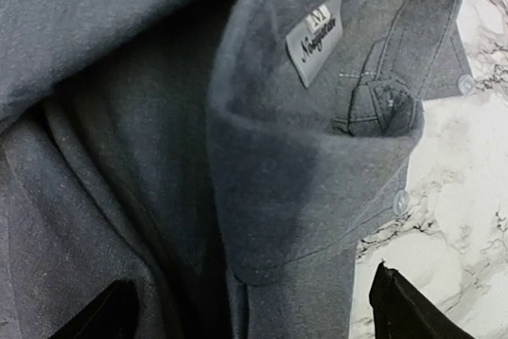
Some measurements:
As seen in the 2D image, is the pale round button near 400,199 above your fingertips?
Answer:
Yes.
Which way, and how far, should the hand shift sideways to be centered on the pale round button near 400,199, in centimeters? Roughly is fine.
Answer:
I'd say 8 centimeters right.
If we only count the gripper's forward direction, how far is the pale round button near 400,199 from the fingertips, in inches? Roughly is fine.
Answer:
Around 2 inches forward.
